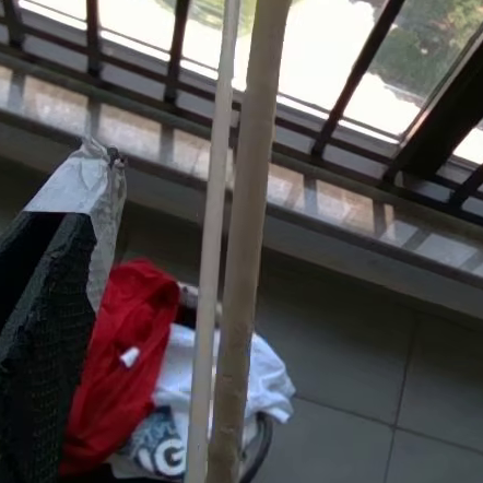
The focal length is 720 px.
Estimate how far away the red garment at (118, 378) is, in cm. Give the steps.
Physical size: about 26.8 cm
Endpoints: (96, 466), (148, 261)
Size in pixels = sqrt((148 - 96)^2 + (466 - 261)^2) = 211 px
Distance from the camera = focal length * physical size / size in pixels = 720 * 26.8 / 211 = 91.5 cm
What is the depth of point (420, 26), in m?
0.937
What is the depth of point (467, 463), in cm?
133.3
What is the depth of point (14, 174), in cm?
131.7
